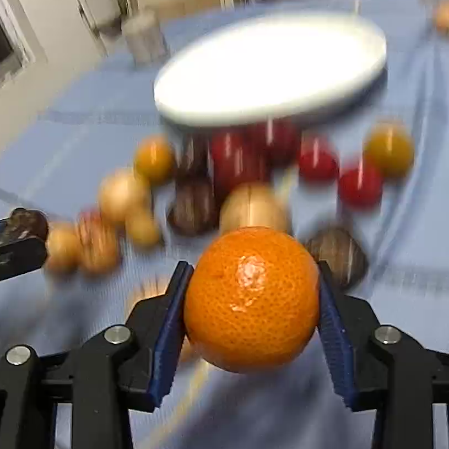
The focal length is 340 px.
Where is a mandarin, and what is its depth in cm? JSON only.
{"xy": [251, 305], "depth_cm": 8.8}
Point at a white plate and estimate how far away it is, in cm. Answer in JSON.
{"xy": [285, 64], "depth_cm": 39.7}
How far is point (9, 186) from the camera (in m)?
0.375
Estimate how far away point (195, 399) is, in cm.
15.4
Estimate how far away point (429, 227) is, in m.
0.193
